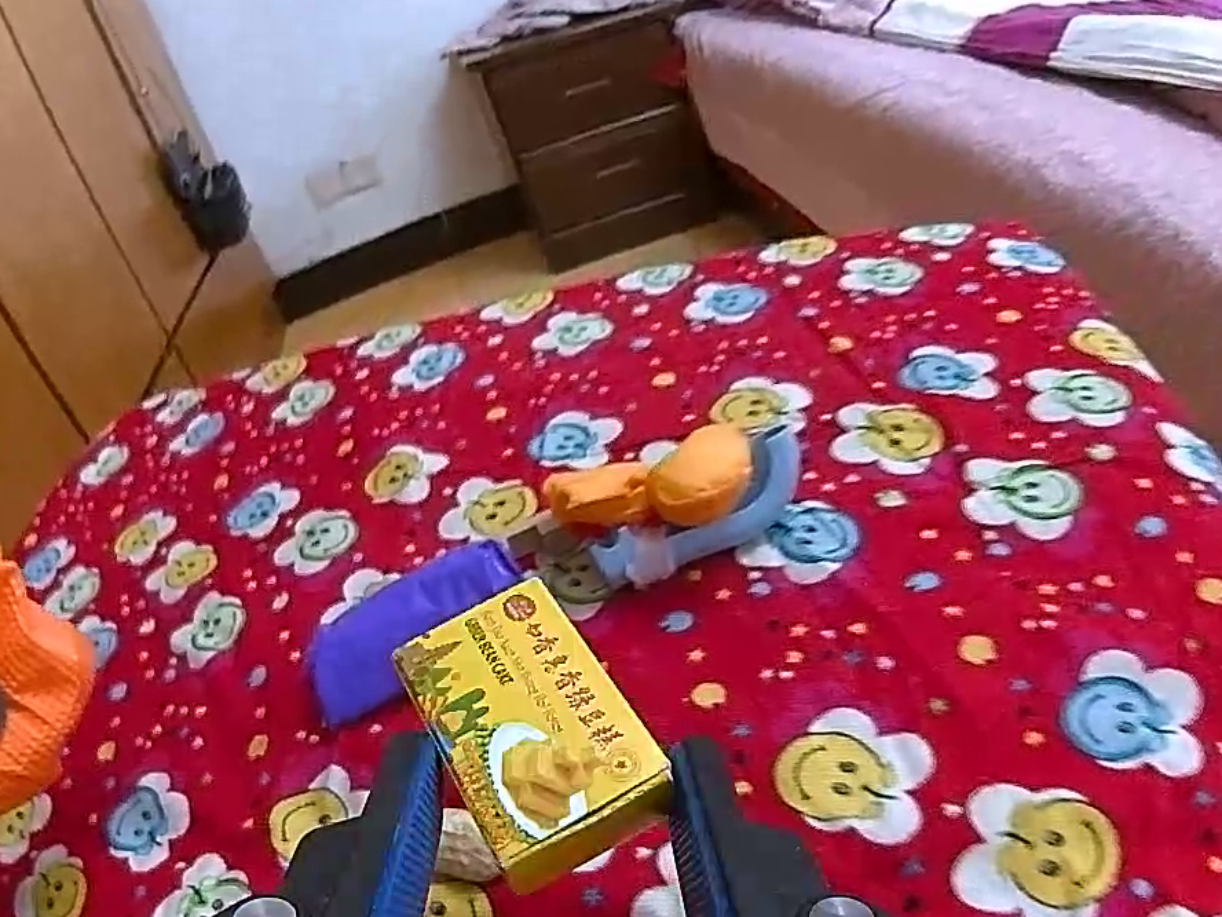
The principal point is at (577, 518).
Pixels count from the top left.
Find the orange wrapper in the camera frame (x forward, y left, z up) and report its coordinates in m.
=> (0.240, -0.025, 0.015)
